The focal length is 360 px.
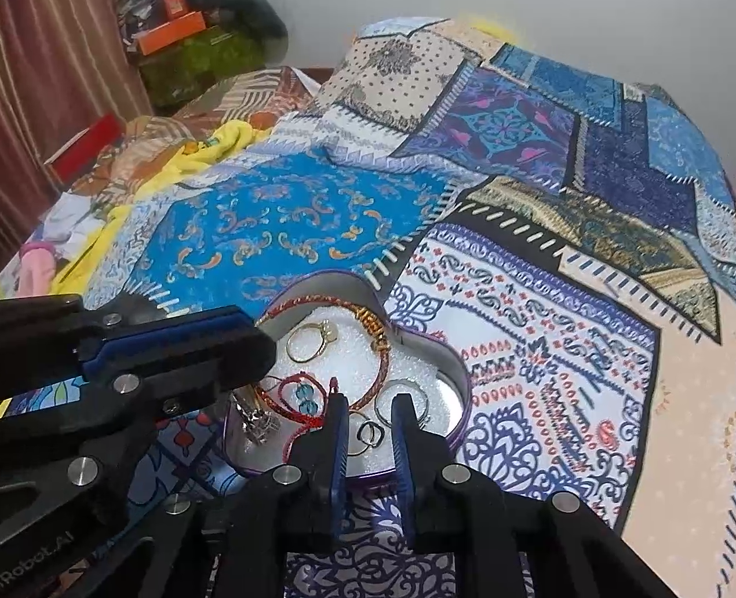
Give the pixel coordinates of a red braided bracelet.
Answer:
(375, 375)

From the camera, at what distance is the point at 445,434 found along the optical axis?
12.7 cm

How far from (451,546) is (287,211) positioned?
0.771 feet

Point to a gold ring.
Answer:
(309, 343)

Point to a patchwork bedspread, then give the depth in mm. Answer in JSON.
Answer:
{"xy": [578, 305], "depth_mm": 191}

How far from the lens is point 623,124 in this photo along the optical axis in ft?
1.45

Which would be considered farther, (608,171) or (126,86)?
(126,86)

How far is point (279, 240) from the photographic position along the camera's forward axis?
236 millimetres

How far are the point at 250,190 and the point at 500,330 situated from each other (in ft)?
0.70

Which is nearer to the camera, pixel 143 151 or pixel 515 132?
pixel 515 132

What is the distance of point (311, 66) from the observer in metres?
1.43

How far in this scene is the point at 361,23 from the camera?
3.822 feet

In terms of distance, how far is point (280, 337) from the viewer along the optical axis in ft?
0.54

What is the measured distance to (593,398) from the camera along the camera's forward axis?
0.514 feet

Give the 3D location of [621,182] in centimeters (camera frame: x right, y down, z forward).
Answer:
(34.0, -16.2, 37.5)

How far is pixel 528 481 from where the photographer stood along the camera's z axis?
13.3cm

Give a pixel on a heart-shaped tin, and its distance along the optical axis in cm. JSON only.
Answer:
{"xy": [456, 380], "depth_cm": 13.4}

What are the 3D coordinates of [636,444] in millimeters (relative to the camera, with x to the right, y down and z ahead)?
(142, 74, 138)

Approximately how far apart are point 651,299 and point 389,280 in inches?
7.34

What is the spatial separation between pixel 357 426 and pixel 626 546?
106 mm

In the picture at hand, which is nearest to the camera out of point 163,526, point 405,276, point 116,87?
point 163,526
